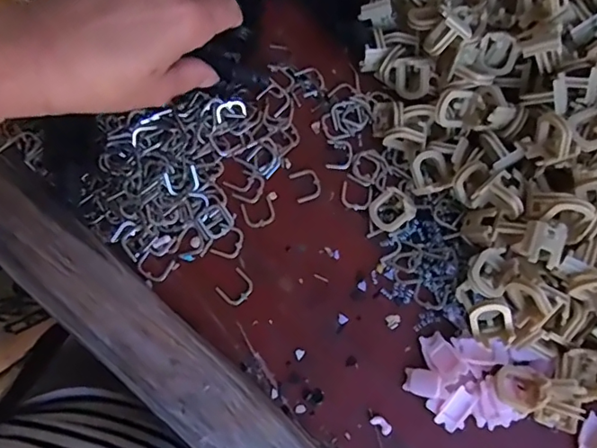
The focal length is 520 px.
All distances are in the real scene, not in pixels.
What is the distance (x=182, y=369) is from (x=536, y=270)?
0.641ft

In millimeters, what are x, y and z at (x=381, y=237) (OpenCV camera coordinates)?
(50, 8, 309)

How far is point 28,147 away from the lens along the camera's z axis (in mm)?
314

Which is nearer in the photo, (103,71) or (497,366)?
(103,71)

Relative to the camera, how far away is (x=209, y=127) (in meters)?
0.316

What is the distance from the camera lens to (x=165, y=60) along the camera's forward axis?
9.75 inches

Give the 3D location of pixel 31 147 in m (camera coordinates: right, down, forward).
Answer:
(-0.162, -0.046, 0.314)

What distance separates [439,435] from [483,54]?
0.217 m

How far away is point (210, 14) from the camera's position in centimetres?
25.5

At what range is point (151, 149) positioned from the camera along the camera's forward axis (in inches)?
12.23

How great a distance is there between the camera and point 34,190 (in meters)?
0.304

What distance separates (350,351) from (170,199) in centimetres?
13.7

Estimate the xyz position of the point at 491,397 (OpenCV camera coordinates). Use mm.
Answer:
(103, 92, 276)

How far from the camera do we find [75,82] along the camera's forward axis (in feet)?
0.762

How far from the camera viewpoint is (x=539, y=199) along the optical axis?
0.905 feet

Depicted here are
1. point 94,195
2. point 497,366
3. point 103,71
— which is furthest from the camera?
point 94,195

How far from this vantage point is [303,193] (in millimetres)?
316

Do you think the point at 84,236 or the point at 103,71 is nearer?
the point at 103,71

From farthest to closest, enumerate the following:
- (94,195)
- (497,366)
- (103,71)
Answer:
1. (94,195)
2. (497,366)
3. (103,71)

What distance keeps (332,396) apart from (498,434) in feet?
0.303

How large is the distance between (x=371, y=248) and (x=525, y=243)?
85 millimetres

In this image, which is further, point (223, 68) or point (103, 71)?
point (223, 68)

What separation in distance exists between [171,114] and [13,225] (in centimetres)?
11.0
